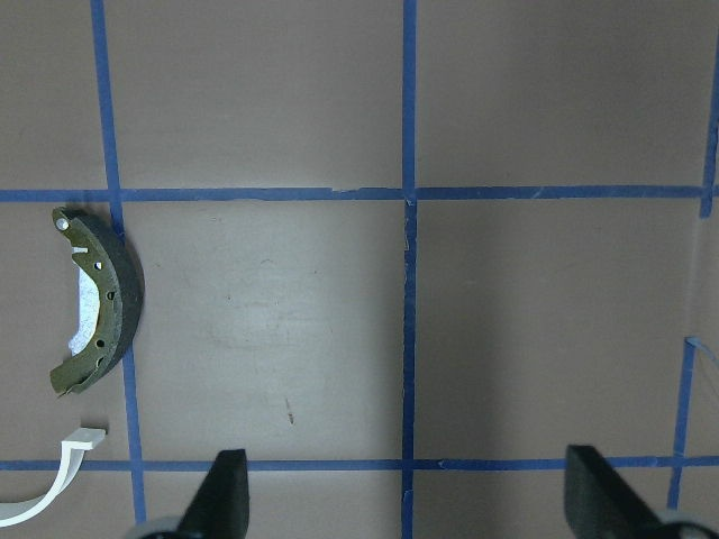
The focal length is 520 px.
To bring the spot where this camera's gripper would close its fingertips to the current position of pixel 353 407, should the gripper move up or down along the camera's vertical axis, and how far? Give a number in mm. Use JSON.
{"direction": "down", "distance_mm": 61}

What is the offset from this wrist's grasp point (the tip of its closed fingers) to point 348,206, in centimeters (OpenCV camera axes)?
(-2.4, -11.1, 26.6)

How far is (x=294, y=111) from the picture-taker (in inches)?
16.27

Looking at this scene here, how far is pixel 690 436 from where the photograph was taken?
46.0cm

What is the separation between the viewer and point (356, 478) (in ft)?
1.533

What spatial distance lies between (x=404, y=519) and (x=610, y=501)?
0.397m

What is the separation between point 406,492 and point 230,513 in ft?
1.235

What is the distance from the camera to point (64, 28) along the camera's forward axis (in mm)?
403

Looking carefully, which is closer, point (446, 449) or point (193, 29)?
point (193, 29)

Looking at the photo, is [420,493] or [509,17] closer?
[509,17]

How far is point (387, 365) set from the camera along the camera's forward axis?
1.474 feet

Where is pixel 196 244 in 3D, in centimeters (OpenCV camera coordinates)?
(-13.8, -2.3, 43.2)

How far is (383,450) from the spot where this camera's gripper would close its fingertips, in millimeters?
319

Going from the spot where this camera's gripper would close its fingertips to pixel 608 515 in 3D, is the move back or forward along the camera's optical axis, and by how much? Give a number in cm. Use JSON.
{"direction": "back", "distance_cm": 4.2}

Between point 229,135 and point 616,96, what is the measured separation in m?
0.308

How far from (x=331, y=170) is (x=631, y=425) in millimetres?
342

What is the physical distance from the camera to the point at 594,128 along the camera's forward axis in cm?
41.5

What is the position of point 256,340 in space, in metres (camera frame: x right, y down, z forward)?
(-0.090, 0.059, 0.446)

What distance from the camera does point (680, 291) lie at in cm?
43.8

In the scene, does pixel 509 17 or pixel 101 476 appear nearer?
pixel 509 17

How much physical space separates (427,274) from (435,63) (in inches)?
6.60

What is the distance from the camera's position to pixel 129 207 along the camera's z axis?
42.6cm

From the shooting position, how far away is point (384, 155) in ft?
1.375

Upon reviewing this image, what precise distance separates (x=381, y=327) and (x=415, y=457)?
4.87 inches

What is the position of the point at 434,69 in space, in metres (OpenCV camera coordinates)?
(0.056, -0.159, 0.407)
